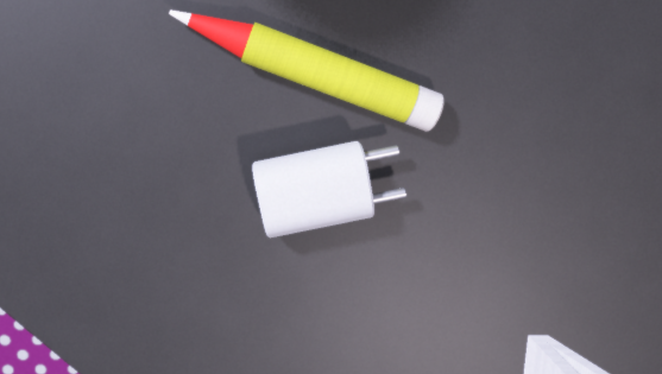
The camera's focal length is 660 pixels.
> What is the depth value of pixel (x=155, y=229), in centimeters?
29.4 cm.
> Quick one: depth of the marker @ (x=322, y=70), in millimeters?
268 mm.
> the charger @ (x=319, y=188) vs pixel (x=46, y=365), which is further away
Pixel (x=46, y=365).
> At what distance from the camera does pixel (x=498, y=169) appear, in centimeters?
30.3 cm.
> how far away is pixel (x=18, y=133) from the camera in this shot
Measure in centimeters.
27.8 cm.
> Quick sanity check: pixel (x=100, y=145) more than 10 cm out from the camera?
Yep.
